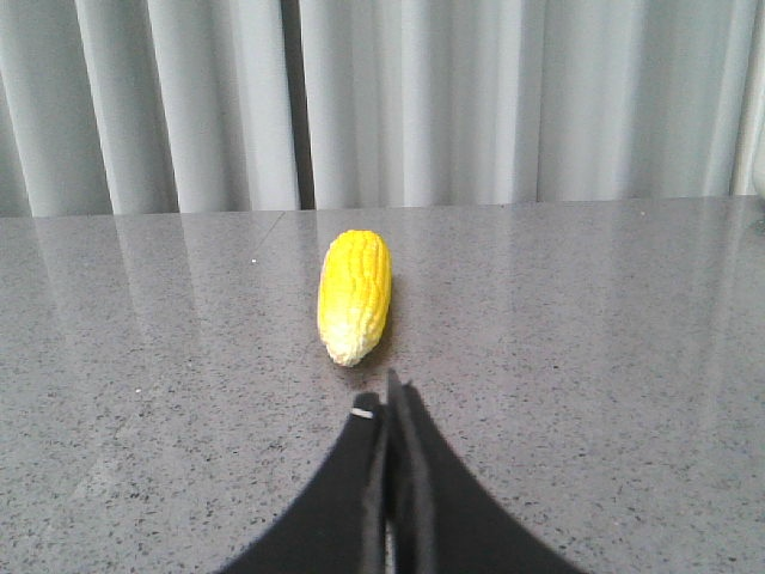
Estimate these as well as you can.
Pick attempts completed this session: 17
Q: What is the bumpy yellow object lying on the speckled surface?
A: An ear of corn, possibly a toy.
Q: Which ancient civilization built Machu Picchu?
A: The Inca civilization built Machu Picchu in the 15th century.
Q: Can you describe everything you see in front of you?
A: I see a speckled grey-brown surface with a single yellow ear of corn lying on it. Behind the surface hang pale, vertical folds or panels. The dark, blurry tip of my gripper shows at the bottom of the view.
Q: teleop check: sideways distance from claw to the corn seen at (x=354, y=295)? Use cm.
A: left 2 cm
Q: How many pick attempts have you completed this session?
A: 17 pick attempts
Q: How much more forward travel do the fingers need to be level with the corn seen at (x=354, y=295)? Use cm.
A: 23 cm
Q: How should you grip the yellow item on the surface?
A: Close the jaws gently across its narrow sides near the middle so it doesn't roll or slip.
